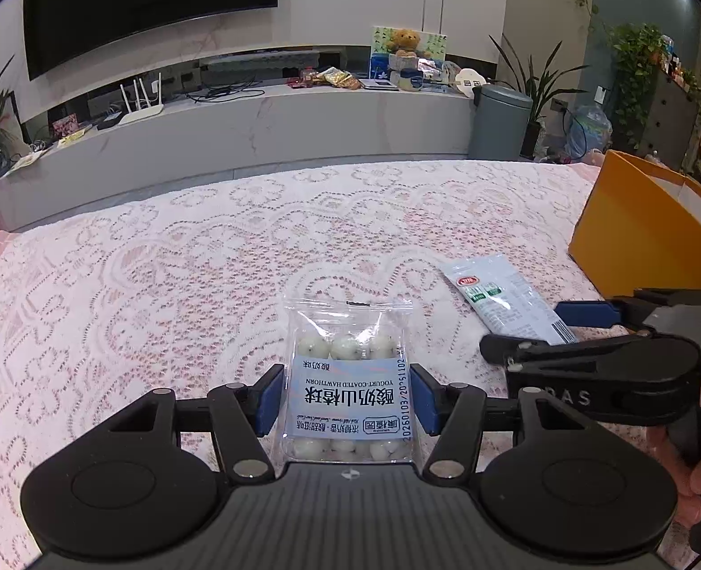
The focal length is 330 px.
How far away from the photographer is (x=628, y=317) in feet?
0.485

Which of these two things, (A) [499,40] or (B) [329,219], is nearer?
(B) [329,219]

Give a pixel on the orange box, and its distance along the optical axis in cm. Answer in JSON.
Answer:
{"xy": [630, 244], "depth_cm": 19.7}

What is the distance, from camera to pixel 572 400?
10.2cm

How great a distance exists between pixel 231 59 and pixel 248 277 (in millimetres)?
1460

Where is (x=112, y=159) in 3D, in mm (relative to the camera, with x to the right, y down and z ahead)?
(-979, -522, 1051)

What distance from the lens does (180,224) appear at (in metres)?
0.288

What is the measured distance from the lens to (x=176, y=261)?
0.249m

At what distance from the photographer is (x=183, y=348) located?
19.0cm

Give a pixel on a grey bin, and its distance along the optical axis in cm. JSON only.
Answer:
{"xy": [501, 121], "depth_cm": 119.8}

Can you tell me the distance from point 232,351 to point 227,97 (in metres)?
1.305

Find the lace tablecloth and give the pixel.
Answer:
(170, 284)

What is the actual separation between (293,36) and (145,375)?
151.3cm

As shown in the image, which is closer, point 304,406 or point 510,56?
point 304,406

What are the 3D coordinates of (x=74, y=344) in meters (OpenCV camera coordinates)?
(-0.203, 0.043, 0.181)

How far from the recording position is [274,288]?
23.1cm

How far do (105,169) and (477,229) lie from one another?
1.446 meters

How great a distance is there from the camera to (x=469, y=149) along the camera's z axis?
56.34 inches

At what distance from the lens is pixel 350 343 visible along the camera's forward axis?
145 mm

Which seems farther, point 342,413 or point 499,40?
point 499,40
